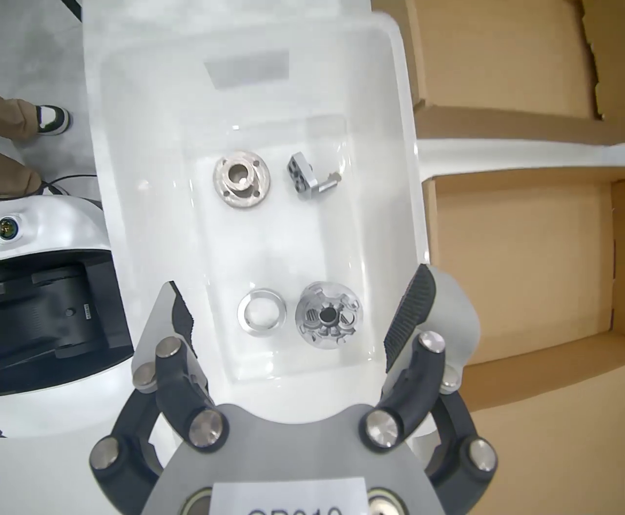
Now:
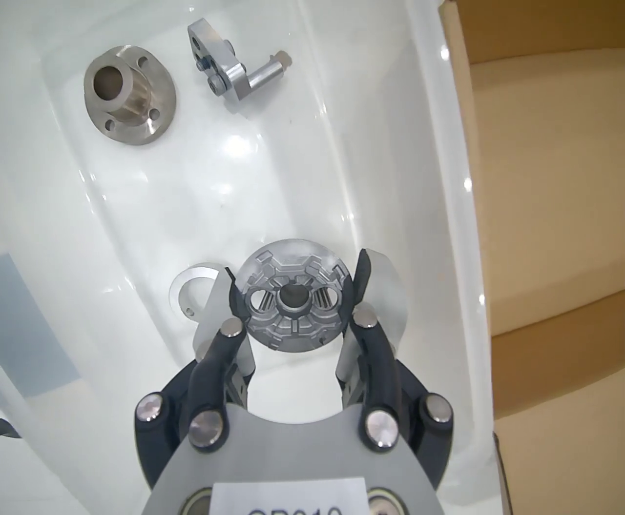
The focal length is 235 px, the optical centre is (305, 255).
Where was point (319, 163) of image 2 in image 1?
[348, 238]
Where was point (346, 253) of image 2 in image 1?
[359, 294]
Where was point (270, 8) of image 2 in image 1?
[335, 148]
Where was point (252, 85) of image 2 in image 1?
[320, 190]
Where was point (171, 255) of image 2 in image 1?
[242, 282]
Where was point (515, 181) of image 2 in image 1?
[467, 265]
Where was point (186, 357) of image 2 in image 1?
[231, 359]
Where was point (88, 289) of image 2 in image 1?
hidden
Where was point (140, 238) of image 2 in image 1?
[224, 267]
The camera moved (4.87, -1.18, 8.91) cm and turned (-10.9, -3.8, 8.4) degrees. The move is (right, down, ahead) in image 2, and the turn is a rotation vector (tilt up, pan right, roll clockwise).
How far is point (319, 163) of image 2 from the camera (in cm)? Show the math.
Same point in image 1: (348, 238)
Lens distortion: small
With the camera's turn undone = (348, 238) rotated by (10.9, 3.8, -8.4) degrees = (360, 184)
Disparity in x = 360 - 319 = 41 px
Pixels from centre = 360 - 305 = 55 px
Depth = (focal length * move right - pixels from centre * move ahead) / disparity = (235 * 4.87 - 55 * 8.91) / 41 = (1144.45 - 490.05) / 41 = 654.4 / 41 = 16.0 cm
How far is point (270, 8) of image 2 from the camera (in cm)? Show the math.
Same point in image 1: (335, 148)
Lens distortion: too large to triangulate
Estimated depth: about 13.4 cm
